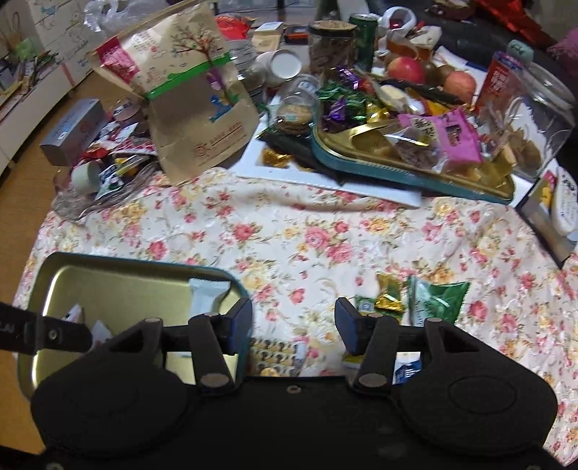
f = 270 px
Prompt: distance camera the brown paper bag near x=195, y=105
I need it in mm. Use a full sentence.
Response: Looking through the camera, the brown paper bag near x=195, y=105 is about 288 mm away.

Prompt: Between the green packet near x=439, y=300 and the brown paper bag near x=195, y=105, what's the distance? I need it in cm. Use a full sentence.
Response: The green packet near x=439, y=300 and the brown paper bag near x=195, y=105 sit about 34.9 cm from each other.

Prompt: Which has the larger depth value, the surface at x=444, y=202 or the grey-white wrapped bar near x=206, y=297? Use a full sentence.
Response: For the surface at x=444, y=202 versus the grey-white wrapped bar near x=206, y=297, the deeper object is the surface at x=444, y=202.

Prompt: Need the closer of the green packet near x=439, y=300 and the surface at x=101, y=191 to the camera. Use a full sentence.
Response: In this photo, of the green packet near x=439, y=300 and the surface at x=101, y=191, the one closer to the camera is the green packet near x=439, y=300.

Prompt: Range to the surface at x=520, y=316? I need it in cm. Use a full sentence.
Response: Along the camera's viewing axis, the surface at x=520, y=316 is 23.1 cm out.

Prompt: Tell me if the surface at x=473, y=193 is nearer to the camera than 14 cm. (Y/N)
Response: N

